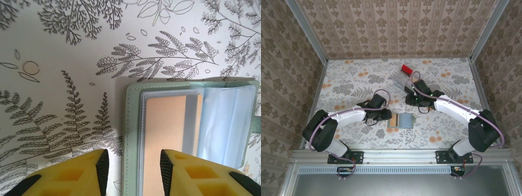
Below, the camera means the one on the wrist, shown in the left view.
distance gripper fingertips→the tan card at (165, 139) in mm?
41
